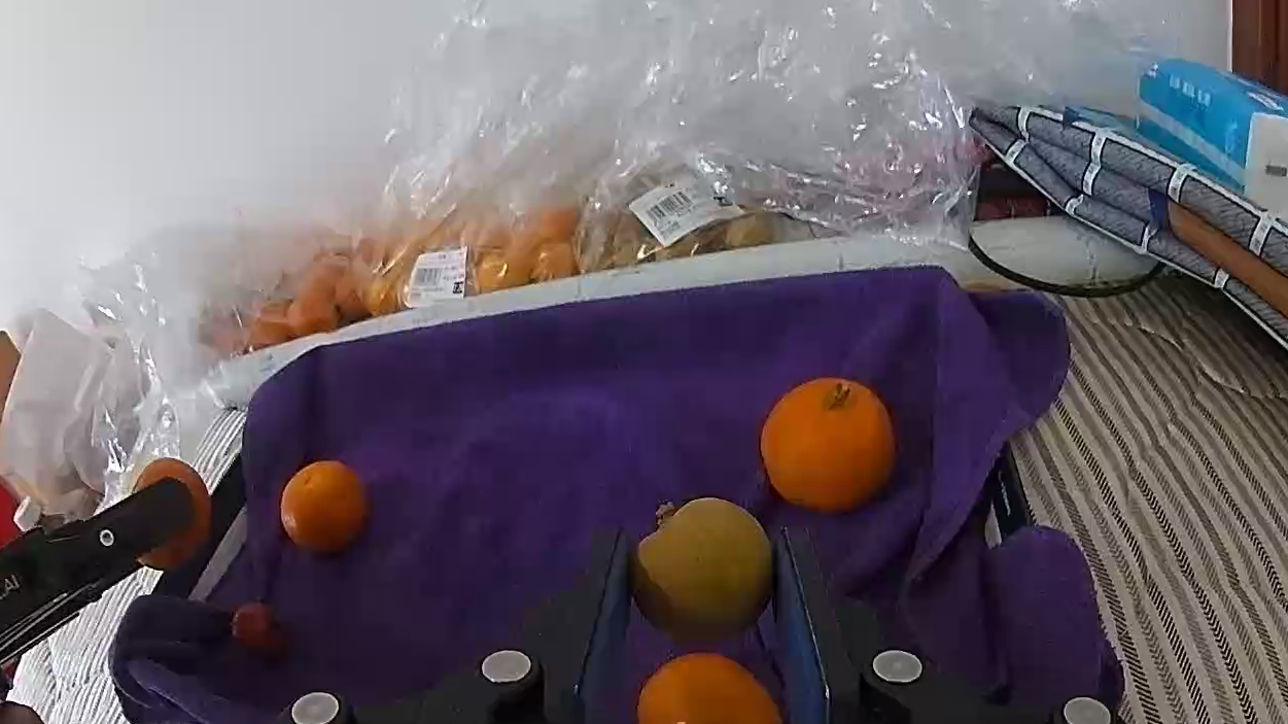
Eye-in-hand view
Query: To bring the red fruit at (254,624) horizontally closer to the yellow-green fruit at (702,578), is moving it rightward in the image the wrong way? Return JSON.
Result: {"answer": "no"}
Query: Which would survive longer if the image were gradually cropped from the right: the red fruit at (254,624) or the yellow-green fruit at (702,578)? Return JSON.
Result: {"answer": "the red fruit"}
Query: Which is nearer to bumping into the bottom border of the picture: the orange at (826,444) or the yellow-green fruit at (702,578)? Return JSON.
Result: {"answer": "the yellow-green fruit"}
